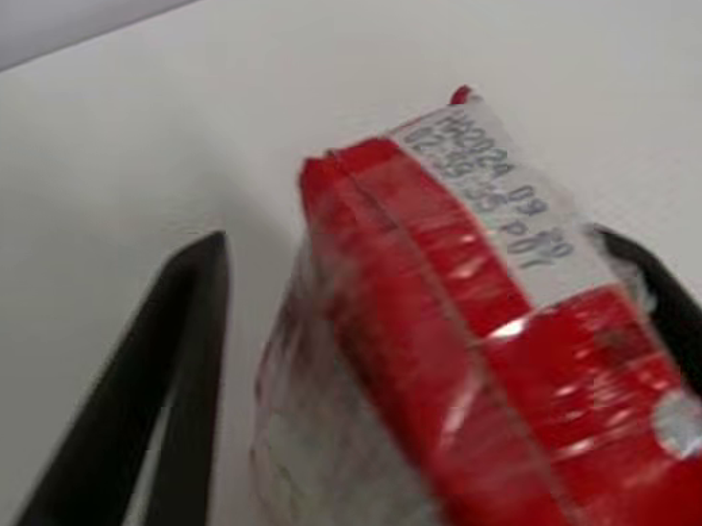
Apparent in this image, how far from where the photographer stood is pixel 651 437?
7.7cm

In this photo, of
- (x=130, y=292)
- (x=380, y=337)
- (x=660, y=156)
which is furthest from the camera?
(x=660, y=156)

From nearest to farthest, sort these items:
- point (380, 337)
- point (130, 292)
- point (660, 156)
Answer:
point (380, 337) → point (130, 292) → point (660, 156)

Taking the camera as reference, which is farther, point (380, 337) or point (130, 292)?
point (130, 292)

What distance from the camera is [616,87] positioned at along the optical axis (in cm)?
22.1

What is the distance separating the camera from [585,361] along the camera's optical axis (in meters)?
0.079

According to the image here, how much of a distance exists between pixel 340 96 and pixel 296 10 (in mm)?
30

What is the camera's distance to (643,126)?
8.47 inches

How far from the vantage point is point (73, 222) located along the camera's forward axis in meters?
0.190

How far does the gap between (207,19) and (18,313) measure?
0.091 m

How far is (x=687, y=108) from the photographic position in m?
0.219

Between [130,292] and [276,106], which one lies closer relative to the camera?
[130,292]

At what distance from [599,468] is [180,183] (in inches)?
5.53

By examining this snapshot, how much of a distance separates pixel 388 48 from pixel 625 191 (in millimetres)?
69

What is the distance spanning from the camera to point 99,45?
216 mm

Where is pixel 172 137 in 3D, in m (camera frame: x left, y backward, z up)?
(0.041, -0.204, 0.029)

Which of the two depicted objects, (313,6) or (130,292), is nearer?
(130,292)

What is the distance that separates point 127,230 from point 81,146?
0.085ft

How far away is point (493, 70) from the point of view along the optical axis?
22.1 cm

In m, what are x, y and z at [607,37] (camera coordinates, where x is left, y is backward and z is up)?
(-0.067, -0.230, 0.059)

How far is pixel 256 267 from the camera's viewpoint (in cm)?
18.7

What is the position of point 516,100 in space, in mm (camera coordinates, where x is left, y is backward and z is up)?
(-41, -217, 40)

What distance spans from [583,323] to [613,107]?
15.0 cm
